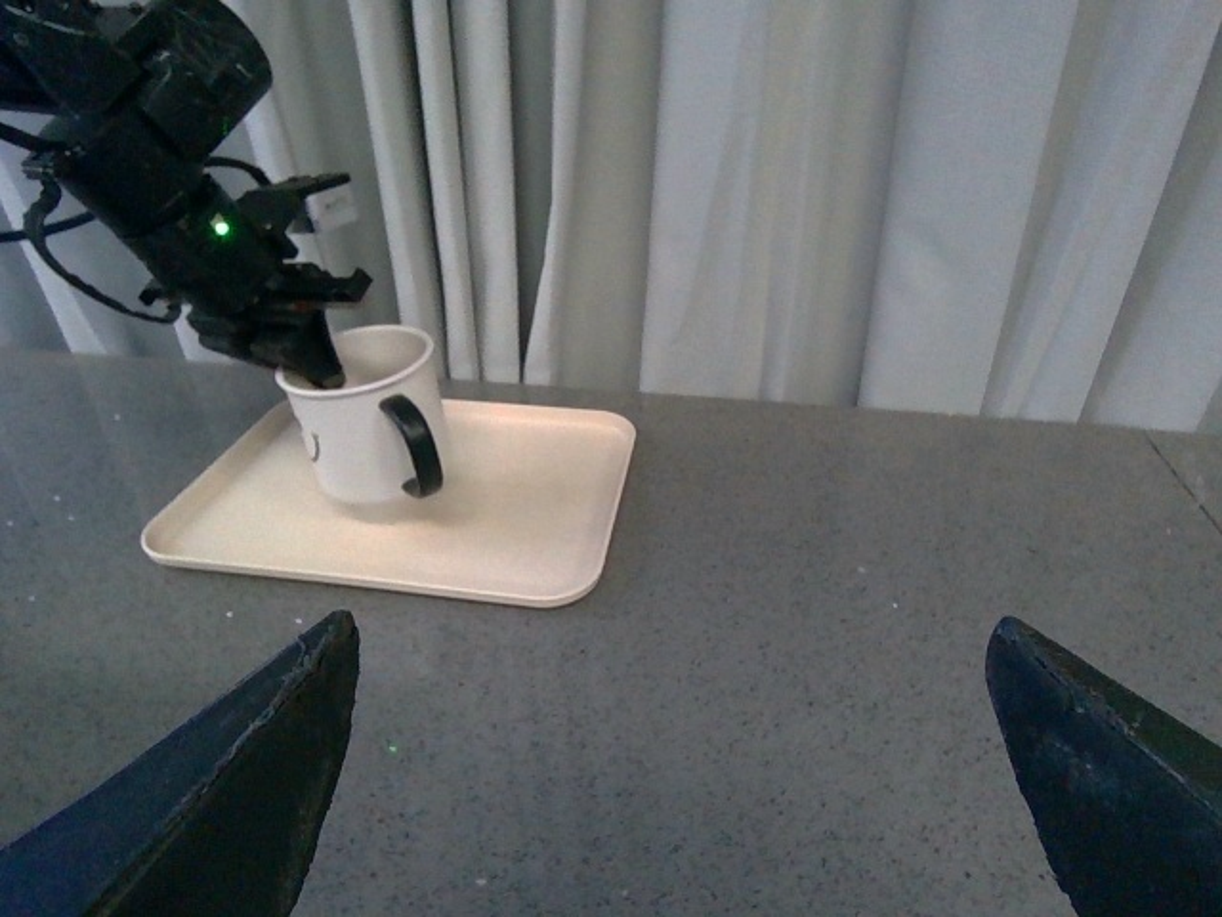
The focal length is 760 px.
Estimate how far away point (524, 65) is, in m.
0.55
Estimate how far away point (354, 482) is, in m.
0.49
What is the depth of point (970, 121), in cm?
50.0
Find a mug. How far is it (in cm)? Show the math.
Location: (375, 434)
Opposite edges: (348, 332), (385, 506)
Span in pixels = √((385 - 348)² + (506 - 332)²) = 178 px
Real span ≈ 11.7 cm
Depth = focal length × real span / span in pixels = 760 × 11.7 / 178 = 50.0 cm
